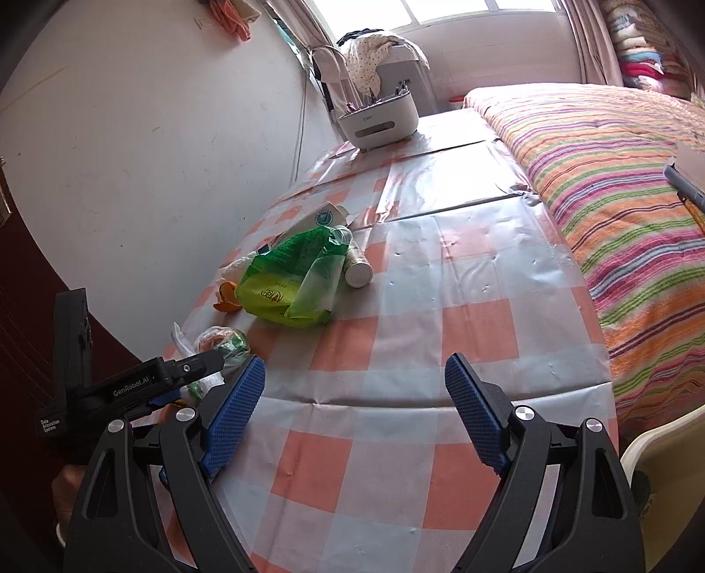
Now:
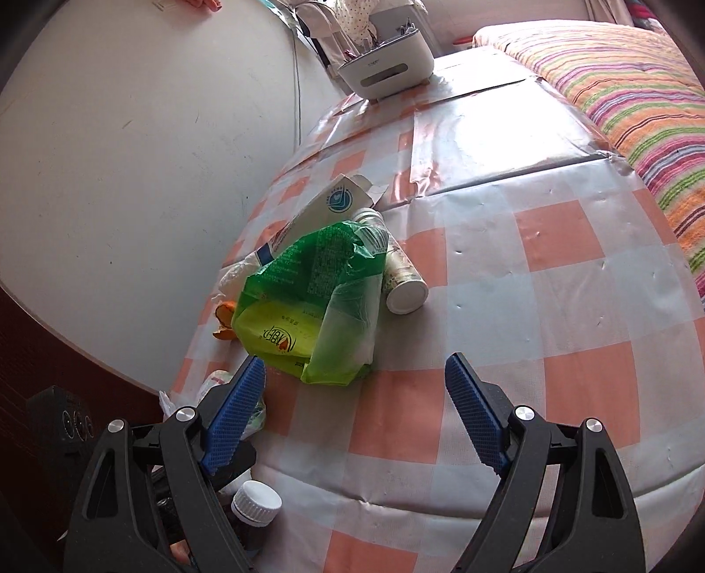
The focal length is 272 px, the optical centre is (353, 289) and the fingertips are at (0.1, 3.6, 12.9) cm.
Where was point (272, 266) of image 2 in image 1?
[274, 250]
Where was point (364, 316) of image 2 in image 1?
[330, 277]
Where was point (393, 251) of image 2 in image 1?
[353, 248]
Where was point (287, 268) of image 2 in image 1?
[284, 252]
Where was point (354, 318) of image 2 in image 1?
[323, 278]
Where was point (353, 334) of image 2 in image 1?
[321, 288]
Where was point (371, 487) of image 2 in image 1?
[322, 391]
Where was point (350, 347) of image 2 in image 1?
[318, 297]
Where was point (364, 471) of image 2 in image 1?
[318, 380]
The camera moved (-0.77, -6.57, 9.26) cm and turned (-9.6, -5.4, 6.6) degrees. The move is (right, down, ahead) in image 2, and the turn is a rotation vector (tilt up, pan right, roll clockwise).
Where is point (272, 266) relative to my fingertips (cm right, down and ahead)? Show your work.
Match in image 1: (274, 250)
Lens distortion: small
Without the rotation = (274, 250) rotated by (9.6, 5.4, -6.6) degrees = (292, 212)
Shift in y = 212 - 266 = -54 px
Pixels from centre = 212 - 289 = -77 px
Depth = (focal length * move down - pixels from centre * move ahead) / shift = (272 * (-6.57) - (-77) * 9.26) / (-54) = (-1787.04 - (-713.02)) / (-54) = -1074.02 / (-54) = 19.9 cm
Right of the camera ~ -6.2 cm
Down from the camera ~ -1.8 cm
From the fingertips = (right, down, depth) - fingertips = (-6.2, -1.8, 19.9) - (0.1, 3.6, 12.9) = (-6.3, -5.4, 7.0) cm
Between the fingers? no
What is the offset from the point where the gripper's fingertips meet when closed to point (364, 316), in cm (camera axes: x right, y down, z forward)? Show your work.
Match in image 1: (330, 277)
Lens distortion: small
Without the rotation = (330, 277) rotated by (9.6, 5.4, -6.6) degrees = (352, 232)
Shift in y = 232 - 316 = -84 px
Pixels from centre = 232 - 289 = -57 px
Depth = (focal length * move down - pixels from centre * move ahead) / shift = (272 * (-6.57) - (-57) * 9.26) / (-84) = (-1787.04 - (-527.82)) / (-84) = -1259.22 / (-84) = 15.0 cm
Right of the camera = (x - centre x) * depth / focal length = (364 - 353) * 15.0 / 272 = 0.6 cm
Down from the camera = (y - centre y) * depth / focal length = (316 - 289) * 15.0 / 272 = 1.5 cm
From the fingertips = (right, down, depth) - fingertips = (0.6, 1.5, 15.0) - (0.1, 3.6, 12.9) = (0.5, -2.1, 2.1) cm
Between the fingers? no
